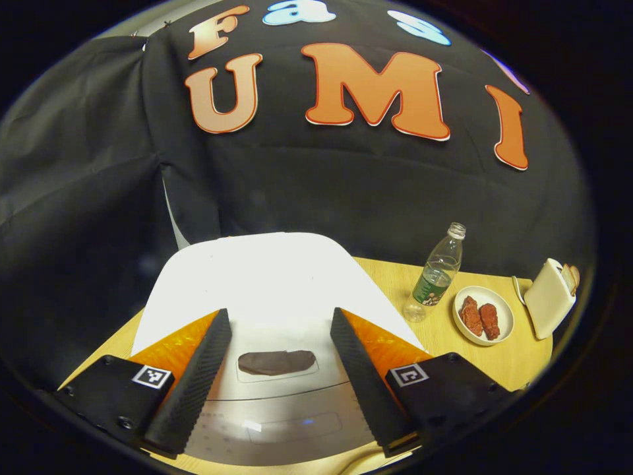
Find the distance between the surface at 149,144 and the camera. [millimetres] Approximately 567 millimetres.
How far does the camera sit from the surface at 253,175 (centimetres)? Approximately 59 centimetres.
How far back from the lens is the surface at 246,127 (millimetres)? Approximately 511 millimetres.
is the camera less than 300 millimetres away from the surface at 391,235 Nope.
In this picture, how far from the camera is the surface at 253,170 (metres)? Approximately 0.58 metres.
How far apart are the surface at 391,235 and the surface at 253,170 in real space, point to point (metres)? Approximately 0.45 metres.
